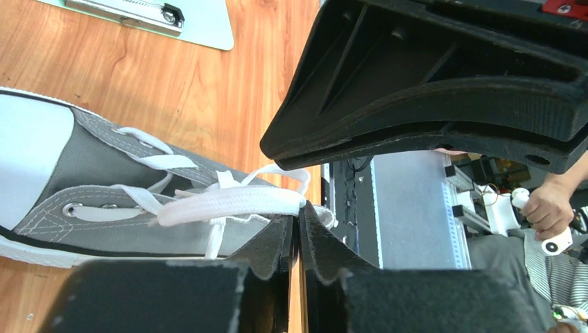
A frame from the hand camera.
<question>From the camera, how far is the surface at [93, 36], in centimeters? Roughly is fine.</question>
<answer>23 cm</answer>
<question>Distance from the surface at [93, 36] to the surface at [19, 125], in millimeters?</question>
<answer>117 mm</answer>
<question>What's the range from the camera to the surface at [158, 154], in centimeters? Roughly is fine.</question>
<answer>18 cm</answer>
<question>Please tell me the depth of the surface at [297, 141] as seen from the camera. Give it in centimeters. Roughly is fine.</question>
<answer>13 cm</answer>
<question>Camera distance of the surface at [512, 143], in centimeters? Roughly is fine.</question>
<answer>10 cm</answer>
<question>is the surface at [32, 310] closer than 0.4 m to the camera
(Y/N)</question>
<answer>Y</answer>
